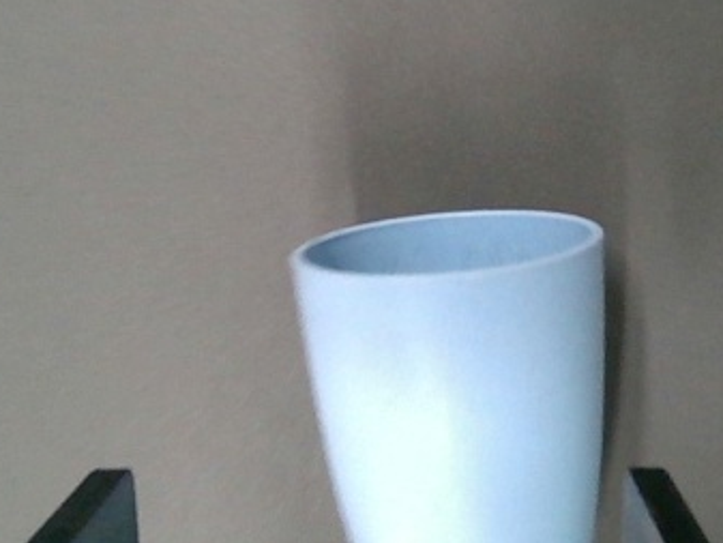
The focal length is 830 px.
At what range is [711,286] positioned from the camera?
245mm

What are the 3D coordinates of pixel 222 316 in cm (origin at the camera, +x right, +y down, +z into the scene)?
(-4.3, 1.4, 26.7)

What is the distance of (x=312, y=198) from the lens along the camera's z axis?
25.9cm

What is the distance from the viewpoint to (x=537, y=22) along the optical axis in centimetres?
24.4

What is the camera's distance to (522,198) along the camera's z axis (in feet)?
0.820

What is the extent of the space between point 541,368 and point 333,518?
0.358ft

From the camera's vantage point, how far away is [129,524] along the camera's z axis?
0.156 m

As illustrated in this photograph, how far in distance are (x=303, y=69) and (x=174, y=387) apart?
10.8 centimetres

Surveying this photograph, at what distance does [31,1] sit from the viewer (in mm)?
264

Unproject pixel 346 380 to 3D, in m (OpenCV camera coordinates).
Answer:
(-0.003, 0.025, 0.199)

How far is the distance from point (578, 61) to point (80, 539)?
186 millimetres

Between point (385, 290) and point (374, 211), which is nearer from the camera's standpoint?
point (385, 290)

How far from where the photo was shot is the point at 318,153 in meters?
0.257

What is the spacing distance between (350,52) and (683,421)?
5.99 inches

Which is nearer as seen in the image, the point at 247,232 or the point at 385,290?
the point at 385,290

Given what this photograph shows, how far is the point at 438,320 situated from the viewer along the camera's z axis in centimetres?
18.3

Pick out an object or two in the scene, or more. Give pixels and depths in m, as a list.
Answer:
- cup (458, 438): 0.189 m

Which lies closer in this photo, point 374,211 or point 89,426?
point 374,211
